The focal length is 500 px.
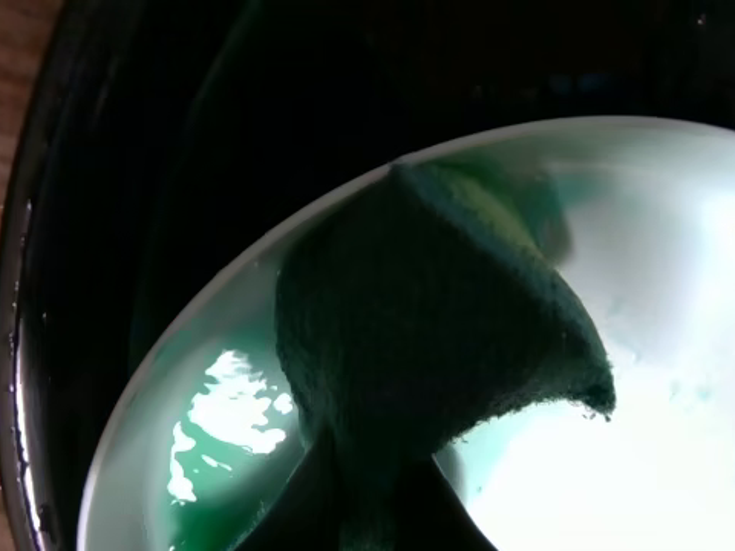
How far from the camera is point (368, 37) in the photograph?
0.087m

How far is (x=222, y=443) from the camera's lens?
0.365ft

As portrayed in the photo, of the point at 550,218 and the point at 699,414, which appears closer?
the point at 550,218

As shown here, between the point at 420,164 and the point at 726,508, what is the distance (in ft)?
0.440

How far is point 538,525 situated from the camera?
135mm

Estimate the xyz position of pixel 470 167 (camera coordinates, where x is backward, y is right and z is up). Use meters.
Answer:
(-0.096, 0.020, 0.021)

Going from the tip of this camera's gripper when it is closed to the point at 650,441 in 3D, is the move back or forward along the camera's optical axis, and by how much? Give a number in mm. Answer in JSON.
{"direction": "forward", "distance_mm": 33}

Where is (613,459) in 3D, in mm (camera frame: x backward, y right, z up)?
(-130, 65, -49)

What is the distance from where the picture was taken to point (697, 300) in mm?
115

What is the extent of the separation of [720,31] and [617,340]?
6.7cm

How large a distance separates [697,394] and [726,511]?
4.4 cm

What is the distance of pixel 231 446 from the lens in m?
0.112

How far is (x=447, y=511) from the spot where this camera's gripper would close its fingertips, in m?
0.036

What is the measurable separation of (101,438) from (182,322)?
1.50 inches

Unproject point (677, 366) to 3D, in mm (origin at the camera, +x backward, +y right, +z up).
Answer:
(-121, 76, -22)

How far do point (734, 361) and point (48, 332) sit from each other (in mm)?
158

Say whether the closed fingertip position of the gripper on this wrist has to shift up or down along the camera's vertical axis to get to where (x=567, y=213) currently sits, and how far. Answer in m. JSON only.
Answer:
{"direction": "up", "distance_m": 0.047}

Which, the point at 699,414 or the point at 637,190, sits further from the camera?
the point at 699,414

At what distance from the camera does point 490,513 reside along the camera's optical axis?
0.435 feet

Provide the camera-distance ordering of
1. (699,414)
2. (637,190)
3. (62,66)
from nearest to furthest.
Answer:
(62,66), (637,190), (699,414)

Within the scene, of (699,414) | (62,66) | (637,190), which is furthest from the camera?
(699,414)

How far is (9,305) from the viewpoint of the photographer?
95 mm

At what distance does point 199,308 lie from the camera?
9.7cm

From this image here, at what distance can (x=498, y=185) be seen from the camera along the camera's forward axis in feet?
0.324

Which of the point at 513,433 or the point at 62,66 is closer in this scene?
the point at 62,66

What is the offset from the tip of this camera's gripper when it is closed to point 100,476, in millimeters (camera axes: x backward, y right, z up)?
(-17, -60, -12)
